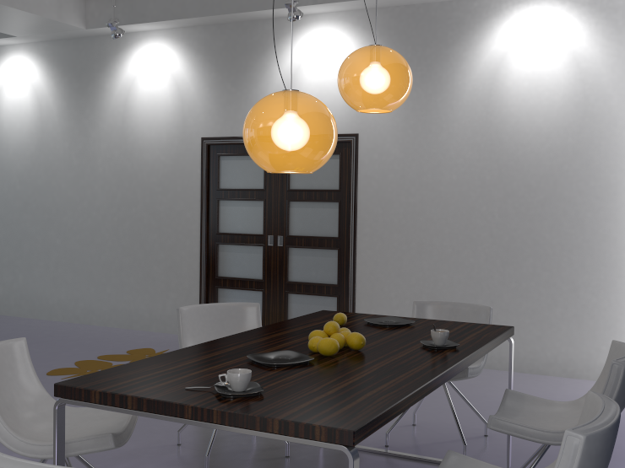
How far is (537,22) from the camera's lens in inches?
242

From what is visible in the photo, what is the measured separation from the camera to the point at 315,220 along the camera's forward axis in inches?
283

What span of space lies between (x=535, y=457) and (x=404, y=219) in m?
3.50

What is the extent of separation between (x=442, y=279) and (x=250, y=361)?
3.87 meters

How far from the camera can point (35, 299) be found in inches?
349

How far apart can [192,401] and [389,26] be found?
5.10m

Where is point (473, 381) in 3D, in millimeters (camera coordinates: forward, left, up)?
(5963, -1290, -1185)

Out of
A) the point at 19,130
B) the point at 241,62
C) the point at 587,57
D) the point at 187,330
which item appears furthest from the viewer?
the point at 19,130

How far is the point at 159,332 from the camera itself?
8052 millimetres

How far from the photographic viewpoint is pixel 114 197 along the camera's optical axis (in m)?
8.28

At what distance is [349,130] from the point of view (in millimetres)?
6956

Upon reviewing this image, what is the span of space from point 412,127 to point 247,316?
2894 mm

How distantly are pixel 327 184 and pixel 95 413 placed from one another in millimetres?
4153

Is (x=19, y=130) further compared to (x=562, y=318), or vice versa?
(x=19, y=130)

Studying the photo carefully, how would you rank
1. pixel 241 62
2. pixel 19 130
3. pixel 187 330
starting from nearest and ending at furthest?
pixel 187 330 → pixel 241 62 → pixel 19 130

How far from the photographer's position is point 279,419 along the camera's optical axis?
7.20 ft

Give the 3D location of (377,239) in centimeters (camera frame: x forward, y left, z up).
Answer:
(686, -59, -5)

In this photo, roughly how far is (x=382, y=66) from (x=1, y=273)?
711 centimetres

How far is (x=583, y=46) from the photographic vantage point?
5973 mm

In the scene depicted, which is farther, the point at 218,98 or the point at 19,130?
the point at 19,130

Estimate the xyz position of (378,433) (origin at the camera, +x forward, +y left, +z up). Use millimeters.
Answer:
(4598, -408, -1229)

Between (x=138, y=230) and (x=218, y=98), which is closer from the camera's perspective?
(x=218, y=98)

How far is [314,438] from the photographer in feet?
7.03
